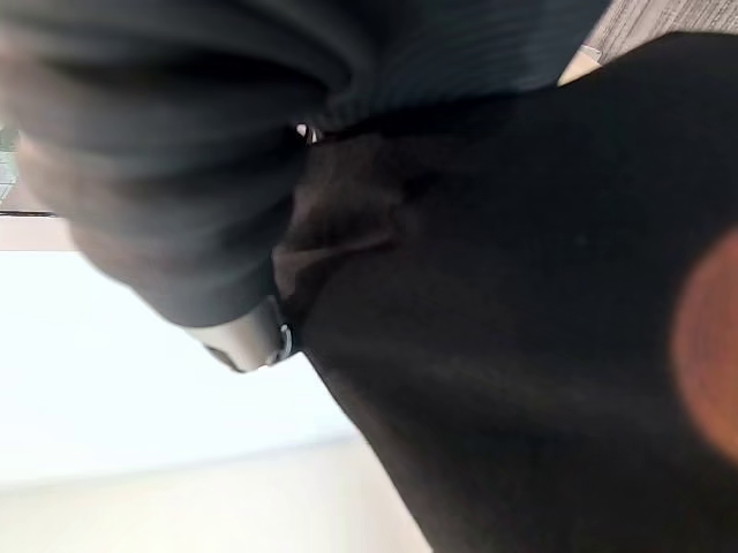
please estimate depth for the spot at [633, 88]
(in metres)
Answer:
About 0.068 metres.
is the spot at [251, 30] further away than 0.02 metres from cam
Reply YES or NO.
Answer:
YES.
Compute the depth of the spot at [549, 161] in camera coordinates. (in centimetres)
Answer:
About 7.3 centimetres.
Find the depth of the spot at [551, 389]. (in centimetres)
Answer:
About 6.7 centimetres.
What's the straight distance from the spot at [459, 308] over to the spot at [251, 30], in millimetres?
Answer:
About 59 millimetres.
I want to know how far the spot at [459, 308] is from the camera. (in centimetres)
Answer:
About 7.6 centimetres.
